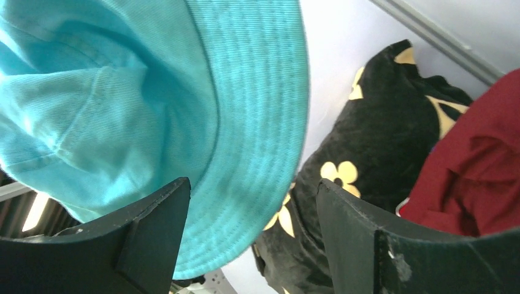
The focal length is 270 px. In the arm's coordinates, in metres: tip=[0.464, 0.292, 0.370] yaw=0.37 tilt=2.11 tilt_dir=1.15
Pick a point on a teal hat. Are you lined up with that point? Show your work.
Teal hat: pixel (154, 87)
Going straight down, the gripper lands at: (251, 182)
Gap right in the picture ≈ 0.006 m, after correcting for the viewing angle (in raw pixels, the point is left of the landing spot)
Gap up in the picture ≈ -0.001 m
Picture right, in the arm's axes = (cos(yaw), sin(yaw)) = (cos(0.37), sin(0.37)) = (0.932, 0.362)
Picture up, in the arm's axes = (-sin(yaw), cos(yaw)) = (-0.362, 0.932)
Move = gap right * picture right + gap up * picture up = 0.006 * (0.932, 0.362) + (-0.001) * (-0.362, 0.932) = (0.006, 0.001) m
Goal = tip + move = (0.464, 0.292) + (0.006, 0.001) = (0.470, 0.293) m
Distance to move = sqrt(0.006^2 + 0.001^2) = 0.006 m
Lined up (within 0.02 m)? 0.006 < 0.02, so yes
